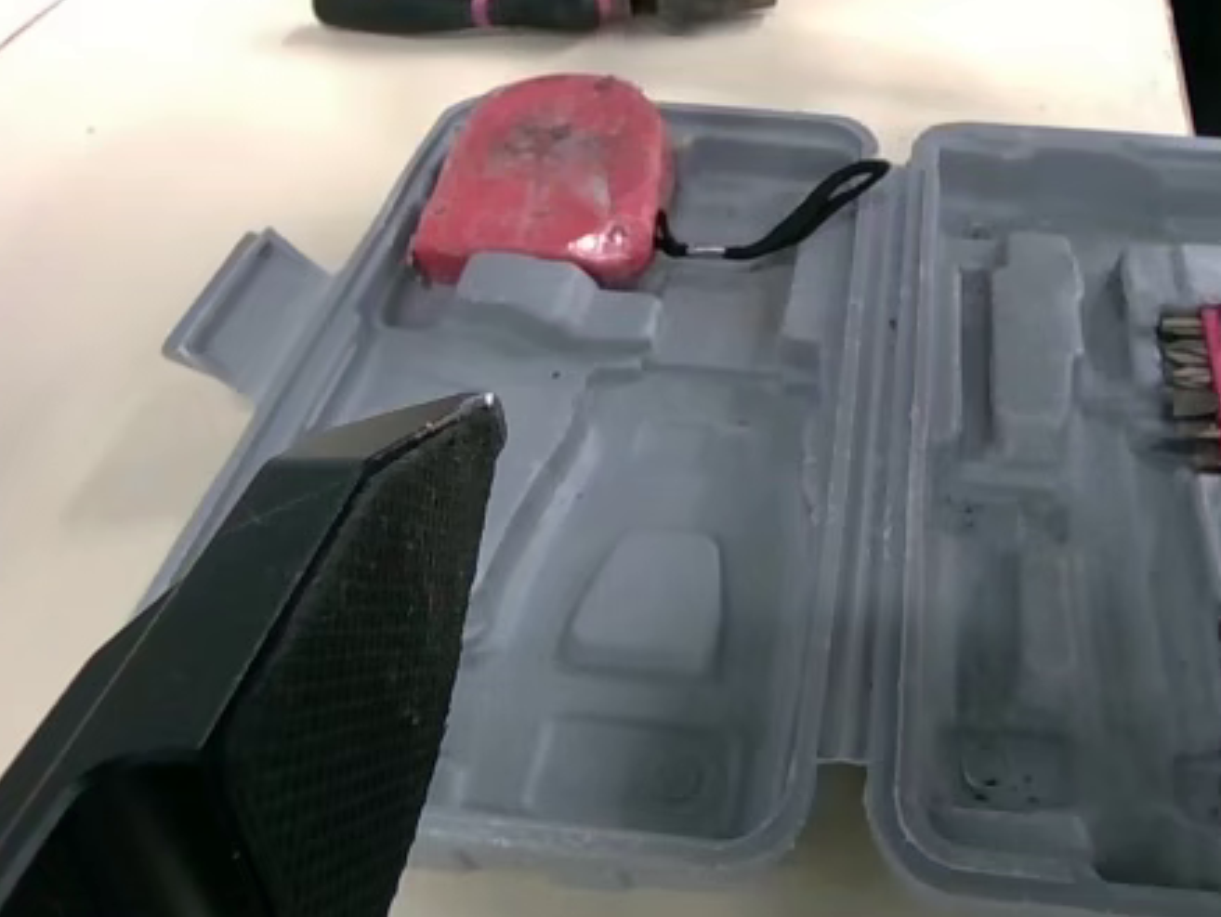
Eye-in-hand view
[request] At what distance from the camera does the scuffed red tape measure appear? In centimetres, please. Leave out the unit.
[reply] 27.5
[request] I need the width of the scuffed red tape measure. In centimetres, please. Leave out the unit.
[reply] 5.9
